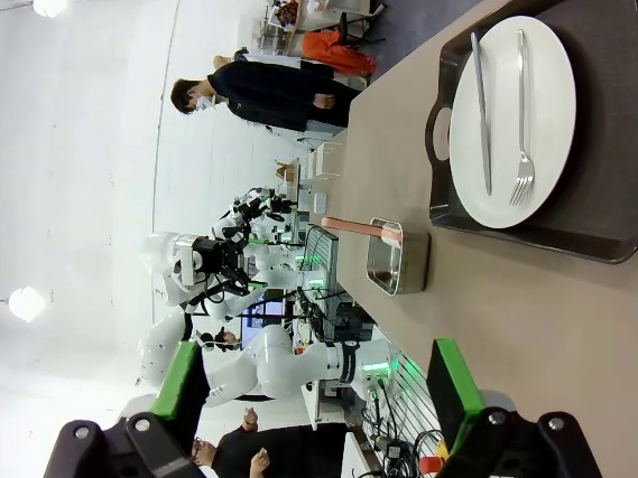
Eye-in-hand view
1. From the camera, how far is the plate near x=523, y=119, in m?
0.410 m
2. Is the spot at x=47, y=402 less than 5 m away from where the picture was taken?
Yes
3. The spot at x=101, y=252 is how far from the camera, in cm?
409.8 cm
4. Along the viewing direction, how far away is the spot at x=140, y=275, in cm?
423.7 cm
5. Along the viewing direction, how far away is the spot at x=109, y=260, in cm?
413.3 cm
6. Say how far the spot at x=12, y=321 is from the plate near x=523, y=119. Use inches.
211.4 in
